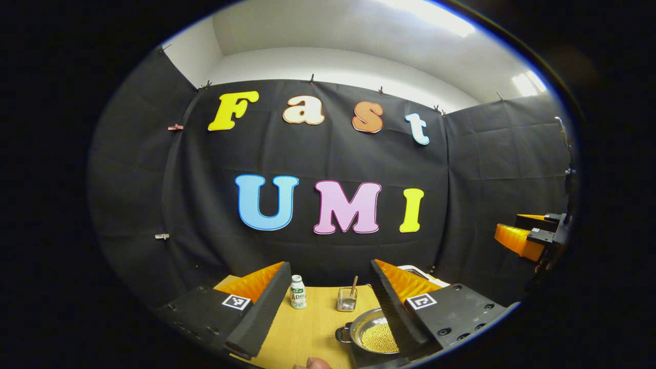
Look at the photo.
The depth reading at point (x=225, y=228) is 709 mm.
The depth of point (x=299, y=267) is 781 mm.
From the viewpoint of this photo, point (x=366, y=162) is 877 mm away.
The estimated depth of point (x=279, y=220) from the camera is 780 mm.
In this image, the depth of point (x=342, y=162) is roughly 856 mm.
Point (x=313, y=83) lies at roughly 849 mm from the camera.
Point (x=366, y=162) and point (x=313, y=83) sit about 676 mm from each other.
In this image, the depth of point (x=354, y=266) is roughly 822 mm.
